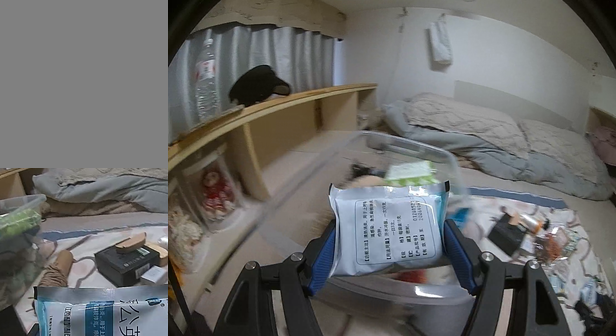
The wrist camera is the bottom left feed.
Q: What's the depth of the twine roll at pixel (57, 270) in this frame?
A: It's about 0.413 m away.
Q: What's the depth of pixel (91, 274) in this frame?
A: It's about 0.432 m away.
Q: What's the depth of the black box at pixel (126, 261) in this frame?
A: It's about 0.363 m away.
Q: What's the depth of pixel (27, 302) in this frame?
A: It's about 0.413 m away.
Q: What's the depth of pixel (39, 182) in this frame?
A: It's about 0.870 m away.
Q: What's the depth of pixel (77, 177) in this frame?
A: It's about 0.854 m away.
